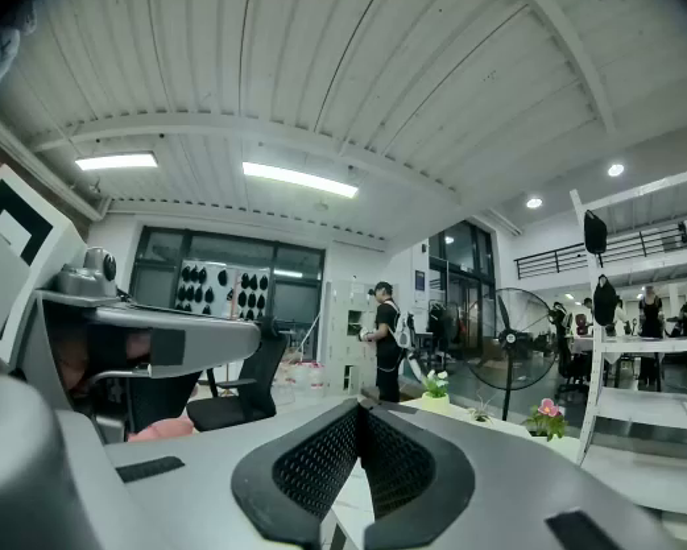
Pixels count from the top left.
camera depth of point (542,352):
97.1 cm.
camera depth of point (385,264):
403.5 cm.
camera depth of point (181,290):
297.2 cm.
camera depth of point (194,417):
90.2 cm.
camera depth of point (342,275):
370.3 cm.
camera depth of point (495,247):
592.8 cm.
